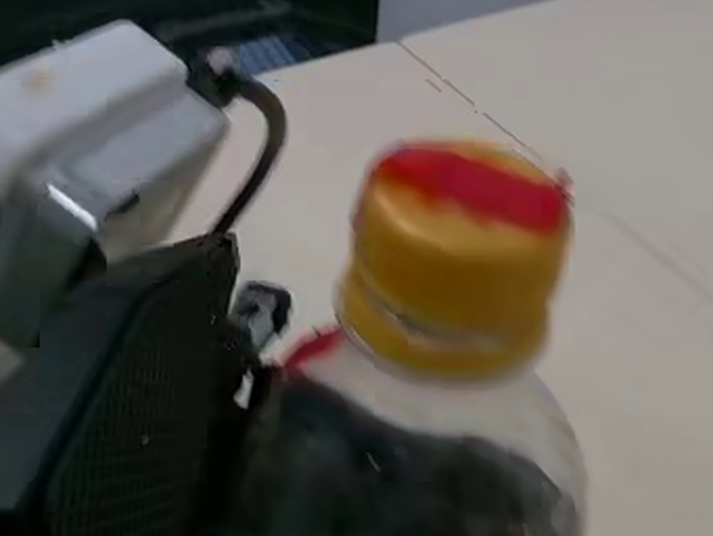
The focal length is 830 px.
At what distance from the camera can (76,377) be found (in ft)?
0.225

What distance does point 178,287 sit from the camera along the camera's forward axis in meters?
0.086

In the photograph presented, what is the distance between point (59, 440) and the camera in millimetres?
64

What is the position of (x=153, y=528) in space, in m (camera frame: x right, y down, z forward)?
(-0.018, 0.023, 0.078)

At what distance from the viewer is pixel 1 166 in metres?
0.126

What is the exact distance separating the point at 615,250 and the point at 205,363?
0.357m

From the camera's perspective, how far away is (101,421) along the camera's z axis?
6.8cm

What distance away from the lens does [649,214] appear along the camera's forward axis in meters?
0.437

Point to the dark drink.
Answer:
(423,497)

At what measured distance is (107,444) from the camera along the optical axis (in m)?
0.069

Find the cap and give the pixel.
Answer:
[452,227]

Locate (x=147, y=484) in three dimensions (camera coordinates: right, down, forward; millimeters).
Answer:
(-18, 19, 77)

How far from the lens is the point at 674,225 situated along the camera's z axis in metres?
0.427
